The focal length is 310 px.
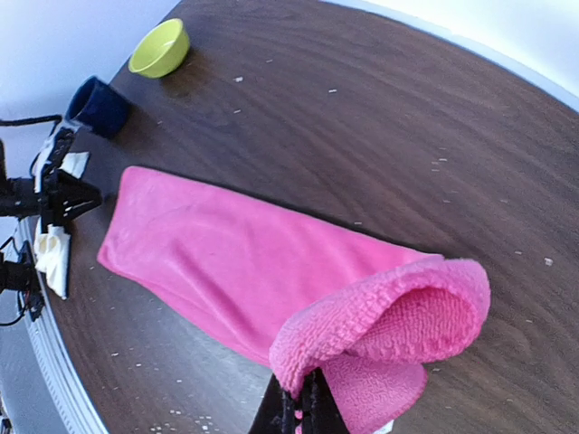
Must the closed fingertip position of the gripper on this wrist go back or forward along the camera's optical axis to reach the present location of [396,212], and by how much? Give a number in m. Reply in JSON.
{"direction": "forward", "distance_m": 0.173}

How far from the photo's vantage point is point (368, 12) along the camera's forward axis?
338 millimetres

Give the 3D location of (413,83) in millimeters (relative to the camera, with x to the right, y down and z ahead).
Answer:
(128, -140, 290)

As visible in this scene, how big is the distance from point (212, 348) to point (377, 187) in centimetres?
23.4

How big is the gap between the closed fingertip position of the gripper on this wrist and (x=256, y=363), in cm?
20.7

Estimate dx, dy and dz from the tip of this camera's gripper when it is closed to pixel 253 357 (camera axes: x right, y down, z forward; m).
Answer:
(-0.041, 0.084, 0.183)

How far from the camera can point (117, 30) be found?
0.532m

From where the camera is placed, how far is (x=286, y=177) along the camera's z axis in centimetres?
31.5

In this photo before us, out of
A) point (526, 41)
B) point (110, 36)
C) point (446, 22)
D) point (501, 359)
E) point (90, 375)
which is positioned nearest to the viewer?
point (501, 359)

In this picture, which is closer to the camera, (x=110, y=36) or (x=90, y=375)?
(x=90, y=375)

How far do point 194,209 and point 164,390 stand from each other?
22.4cm

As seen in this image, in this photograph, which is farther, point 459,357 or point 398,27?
point 398,27

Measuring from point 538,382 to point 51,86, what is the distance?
92.3 centimetres

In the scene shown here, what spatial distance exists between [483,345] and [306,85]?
1.070 feet

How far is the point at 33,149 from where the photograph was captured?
53.5cm

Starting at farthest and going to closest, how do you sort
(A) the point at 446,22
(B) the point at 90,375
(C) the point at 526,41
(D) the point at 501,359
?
(B) the point at 90,375
(A) the point at 446,22
(C) the point at 526,41
(D) the point at 501,359

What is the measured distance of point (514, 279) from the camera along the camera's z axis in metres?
0.211

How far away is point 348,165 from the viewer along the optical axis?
11.56 inches

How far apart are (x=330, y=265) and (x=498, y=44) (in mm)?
311

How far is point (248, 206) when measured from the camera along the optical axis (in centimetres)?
32.0

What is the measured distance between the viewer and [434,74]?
283 millimetres

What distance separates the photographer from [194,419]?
0.281 m

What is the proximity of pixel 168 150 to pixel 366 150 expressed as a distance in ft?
0.880

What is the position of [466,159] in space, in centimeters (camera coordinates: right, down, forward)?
(16.0, -5.2, 25.2)

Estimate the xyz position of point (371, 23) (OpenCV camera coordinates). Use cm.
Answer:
(9.9, -24.6, 33.1)

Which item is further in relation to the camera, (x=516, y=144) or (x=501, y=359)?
(x=516, y=144)

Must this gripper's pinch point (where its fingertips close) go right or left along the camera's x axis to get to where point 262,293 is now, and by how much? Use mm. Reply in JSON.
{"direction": "left", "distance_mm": 32}
